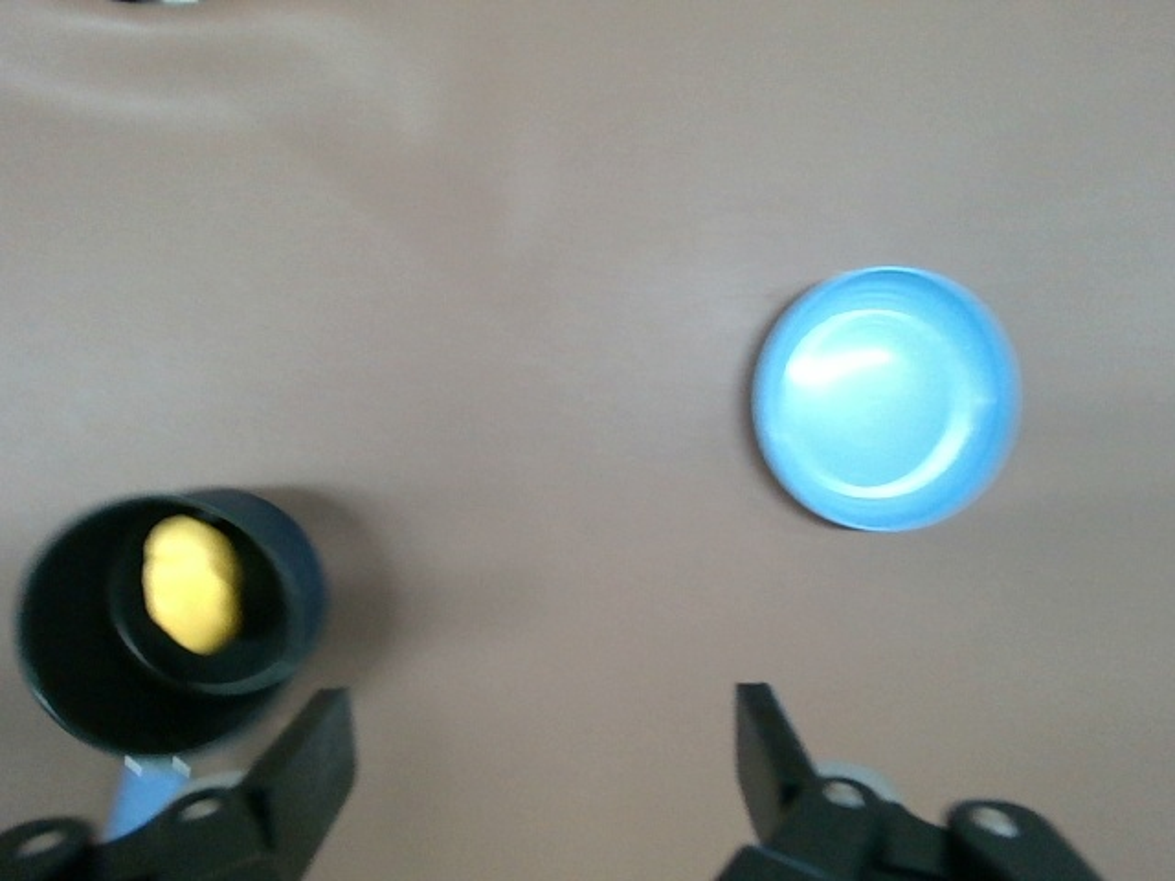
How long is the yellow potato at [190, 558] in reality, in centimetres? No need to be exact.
9 centimetres
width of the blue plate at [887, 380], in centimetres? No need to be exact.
21 centimetres
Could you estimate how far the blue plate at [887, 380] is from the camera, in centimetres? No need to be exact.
54 centimetres
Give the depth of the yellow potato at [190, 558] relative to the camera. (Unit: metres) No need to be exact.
0.47 metres
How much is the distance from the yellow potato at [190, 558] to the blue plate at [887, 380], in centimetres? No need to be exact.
51 centimetres
